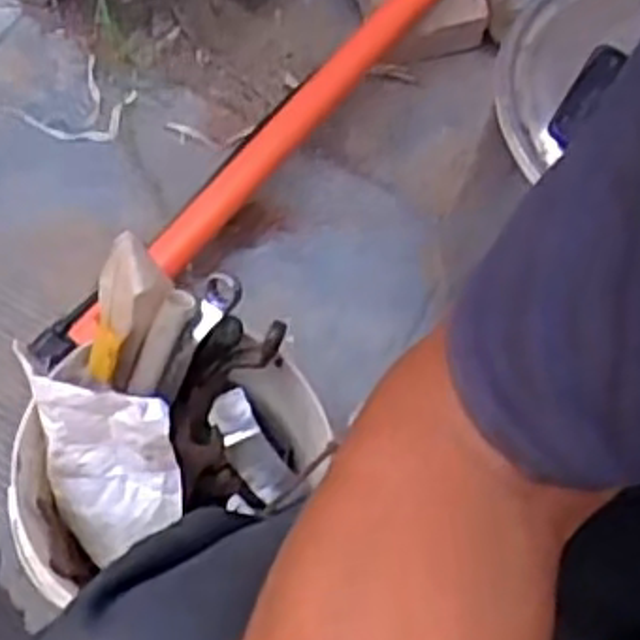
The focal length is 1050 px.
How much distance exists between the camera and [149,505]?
0.686 m

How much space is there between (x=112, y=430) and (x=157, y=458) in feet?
0.109

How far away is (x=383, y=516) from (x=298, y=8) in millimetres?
864

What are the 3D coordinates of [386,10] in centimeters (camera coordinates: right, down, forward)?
(6.2, -28.4, 95.5)

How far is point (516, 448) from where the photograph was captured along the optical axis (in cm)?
31.2

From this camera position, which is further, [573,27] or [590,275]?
[573,27]

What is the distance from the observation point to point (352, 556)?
30.5 cm

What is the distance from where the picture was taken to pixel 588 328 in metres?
0.286

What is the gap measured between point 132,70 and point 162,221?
16.2 centimetres

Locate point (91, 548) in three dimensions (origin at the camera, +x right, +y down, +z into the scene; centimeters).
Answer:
(-15.6, 15.5, 72.2)

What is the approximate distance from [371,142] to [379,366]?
0.760ft

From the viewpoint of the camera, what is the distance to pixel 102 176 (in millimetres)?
984

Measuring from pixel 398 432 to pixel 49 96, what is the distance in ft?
2.502

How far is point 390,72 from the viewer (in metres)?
1.022

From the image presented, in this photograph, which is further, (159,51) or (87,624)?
(159,51)

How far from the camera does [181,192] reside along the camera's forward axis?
984 mm

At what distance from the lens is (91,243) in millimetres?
956

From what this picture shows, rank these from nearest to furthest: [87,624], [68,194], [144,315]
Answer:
[87,624]
[144,315]
[68,194]

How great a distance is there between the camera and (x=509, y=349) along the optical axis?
305 mm

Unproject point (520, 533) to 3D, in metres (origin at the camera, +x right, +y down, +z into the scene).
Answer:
(0.060, 0.064, 0.325)

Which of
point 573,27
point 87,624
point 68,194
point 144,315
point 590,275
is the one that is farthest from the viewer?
point 68,194

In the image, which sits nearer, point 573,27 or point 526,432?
point 526,432

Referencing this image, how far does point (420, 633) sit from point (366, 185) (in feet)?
2.346
